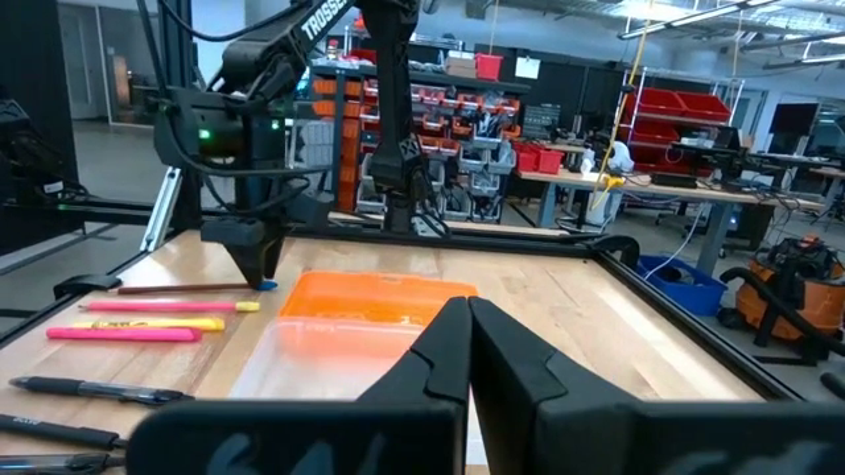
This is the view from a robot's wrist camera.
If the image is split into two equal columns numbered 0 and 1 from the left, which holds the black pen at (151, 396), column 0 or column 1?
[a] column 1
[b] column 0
b
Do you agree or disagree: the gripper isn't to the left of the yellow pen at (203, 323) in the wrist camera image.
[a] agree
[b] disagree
a
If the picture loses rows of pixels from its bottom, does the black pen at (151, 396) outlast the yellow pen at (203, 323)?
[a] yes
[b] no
b
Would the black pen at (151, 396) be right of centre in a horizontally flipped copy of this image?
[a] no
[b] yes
b
